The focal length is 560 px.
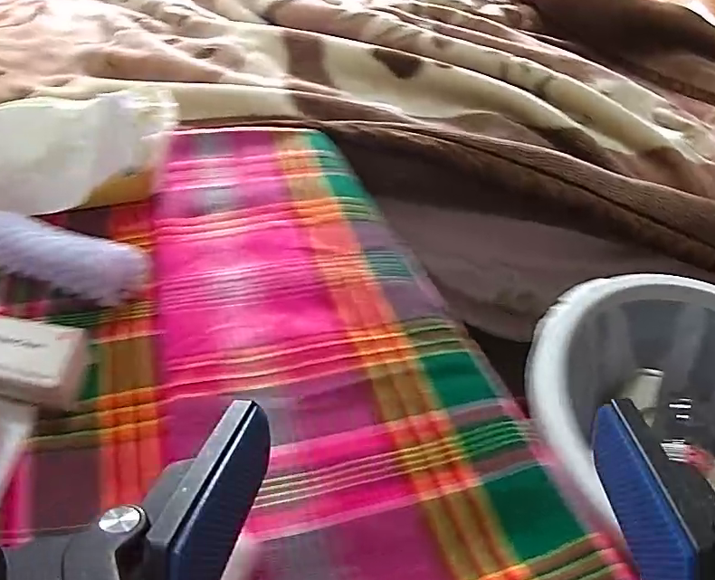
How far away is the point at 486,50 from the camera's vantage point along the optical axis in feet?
2.504

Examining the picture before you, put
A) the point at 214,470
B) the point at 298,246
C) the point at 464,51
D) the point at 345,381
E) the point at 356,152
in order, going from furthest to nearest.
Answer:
the point at 464,51 → the point at 356,152 → the point at 298,246 → the point at 345,381 → the point at 214,470

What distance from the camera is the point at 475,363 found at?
0.283 metres

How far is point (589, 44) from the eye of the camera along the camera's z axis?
1.056m

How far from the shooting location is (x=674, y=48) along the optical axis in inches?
37.35

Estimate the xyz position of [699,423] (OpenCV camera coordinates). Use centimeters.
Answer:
(27.0, 11.2, 37.8)

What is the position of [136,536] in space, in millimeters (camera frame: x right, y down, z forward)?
(-35, 38, 75)

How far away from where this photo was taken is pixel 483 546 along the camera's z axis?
8.01 inches

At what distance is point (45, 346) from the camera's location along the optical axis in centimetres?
23.3

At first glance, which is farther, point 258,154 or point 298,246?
point 258,154

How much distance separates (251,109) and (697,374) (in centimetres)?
51.6

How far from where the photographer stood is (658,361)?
0.374 metres

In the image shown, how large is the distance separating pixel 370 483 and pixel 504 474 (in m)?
0.059

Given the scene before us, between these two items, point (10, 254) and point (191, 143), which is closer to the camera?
point (10, 254)

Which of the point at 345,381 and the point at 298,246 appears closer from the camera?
the point at 345,381

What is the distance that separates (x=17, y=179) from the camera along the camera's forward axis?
1.016 ft

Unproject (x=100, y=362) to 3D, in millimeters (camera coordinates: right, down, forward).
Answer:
(-129, 37, 258)

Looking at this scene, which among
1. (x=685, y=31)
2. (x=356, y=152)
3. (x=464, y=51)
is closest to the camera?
(x=356, y=152)

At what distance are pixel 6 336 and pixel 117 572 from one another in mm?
217

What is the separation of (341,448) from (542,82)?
669 mm

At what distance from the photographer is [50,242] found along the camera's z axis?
0.905 ft

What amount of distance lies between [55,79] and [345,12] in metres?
0.486

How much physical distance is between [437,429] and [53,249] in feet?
0.727
